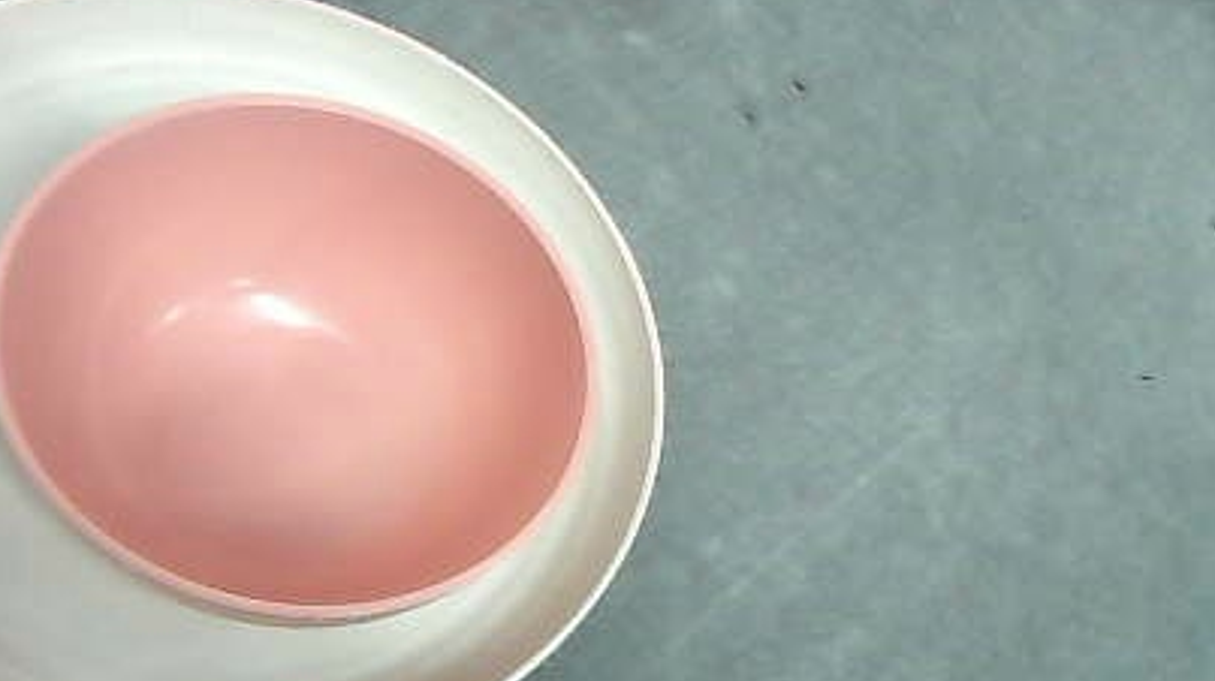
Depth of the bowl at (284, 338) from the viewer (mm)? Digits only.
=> 335
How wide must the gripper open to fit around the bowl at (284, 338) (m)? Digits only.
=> 0.119
